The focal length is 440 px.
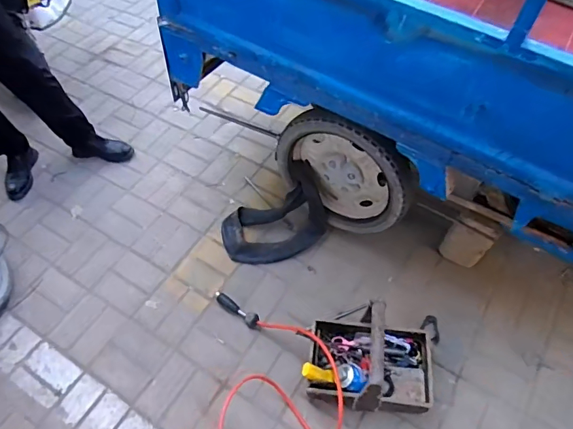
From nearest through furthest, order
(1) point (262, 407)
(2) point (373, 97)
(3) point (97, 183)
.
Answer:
(2) point (373, 97)
(1) point (262, 407)
(3) point (97, 183)

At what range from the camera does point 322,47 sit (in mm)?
1057

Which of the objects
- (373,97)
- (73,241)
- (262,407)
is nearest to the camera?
(373,97)

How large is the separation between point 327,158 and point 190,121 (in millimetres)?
813

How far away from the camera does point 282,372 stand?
1.36m

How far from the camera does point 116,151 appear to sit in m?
1.78

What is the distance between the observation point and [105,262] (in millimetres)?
1547

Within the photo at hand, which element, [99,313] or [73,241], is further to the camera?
[73,241]

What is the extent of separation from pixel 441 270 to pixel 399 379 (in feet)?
1.40

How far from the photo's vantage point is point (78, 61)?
2.18 metres

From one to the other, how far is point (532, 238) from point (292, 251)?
2.423 feet

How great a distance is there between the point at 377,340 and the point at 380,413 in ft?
0.99

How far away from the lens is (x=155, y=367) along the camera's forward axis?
132.5cm

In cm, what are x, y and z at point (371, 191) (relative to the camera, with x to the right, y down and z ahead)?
(27.2, -7.3, 139.3)

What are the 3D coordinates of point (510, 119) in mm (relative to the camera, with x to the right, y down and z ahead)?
(460, -195, 905)

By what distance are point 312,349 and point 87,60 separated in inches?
72.42

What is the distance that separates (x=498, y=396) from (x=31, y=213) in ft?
5.64

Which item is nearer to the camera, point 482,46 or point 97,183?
point 482,46

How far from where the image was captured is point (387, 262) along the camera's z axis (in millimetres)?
1476

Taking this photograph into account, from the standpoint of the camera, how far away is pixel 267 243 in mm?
1552

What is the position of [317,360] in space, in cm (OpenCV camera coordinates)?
(9.1, 42.8, 127.6)

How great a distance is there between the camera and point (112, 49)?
2257 mm

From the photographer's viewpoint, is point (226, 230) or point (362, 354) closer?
point (362, 354)
